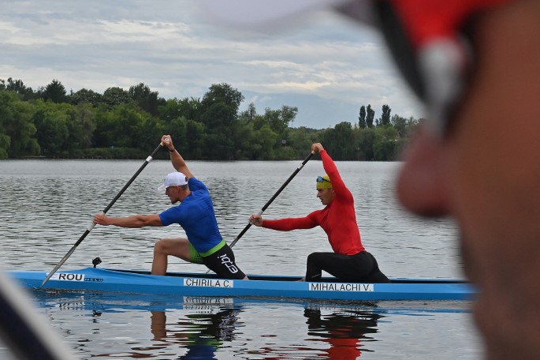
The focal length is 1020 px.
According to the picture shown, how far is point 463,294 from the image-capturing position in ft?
51.7

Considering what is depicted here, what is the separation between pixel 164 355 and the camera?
40.7 feet

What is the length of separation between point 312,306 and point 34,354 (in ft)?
48.6

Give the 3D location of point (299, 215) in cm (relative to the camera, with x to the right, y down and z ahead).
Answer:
(119, 144, 4176)

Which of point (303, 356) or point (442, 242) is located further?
point (442, 242)

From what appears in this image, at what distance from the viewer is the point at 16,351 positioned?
1.03 meters

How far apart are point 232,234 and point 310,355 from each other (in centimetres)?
1965

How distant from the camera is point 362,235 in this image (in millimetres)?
34986

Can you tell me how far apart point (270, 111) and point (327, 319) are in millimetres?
62772

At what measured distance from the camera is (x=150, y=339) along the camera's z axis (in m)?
13.4

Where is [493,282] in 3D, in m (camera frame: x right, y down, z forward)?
(0.16, 0.07, 0.75)

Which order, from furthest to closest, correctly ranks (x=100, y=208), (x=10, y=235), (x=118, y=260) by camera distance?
(x=100, y=208) → (x=10, y=235) → (x=118, y=260)

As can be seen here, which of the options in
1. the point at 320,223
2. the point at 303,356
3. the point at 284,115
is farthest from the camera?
the point at 284,115

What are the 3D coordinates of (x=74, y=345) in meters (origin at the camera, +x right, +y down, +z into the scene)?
(-2.47, 2.09, 12.93)

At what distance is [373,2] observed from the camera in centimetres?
78

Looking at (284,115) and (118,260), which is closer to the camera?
(118,260)

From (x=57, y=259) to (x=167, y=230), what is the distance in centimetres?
1126

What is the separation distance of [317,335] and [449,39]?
13246 millimetres

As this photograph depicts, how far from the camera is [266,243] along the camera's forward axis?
3106 cm

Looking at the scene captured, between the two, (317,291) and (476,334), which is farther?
(317,291)

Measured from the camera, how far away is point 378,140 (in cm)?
572

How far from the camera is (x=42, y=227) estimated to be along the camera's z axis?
108 feet

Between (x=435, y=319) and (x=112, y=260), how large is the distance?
12079 mm
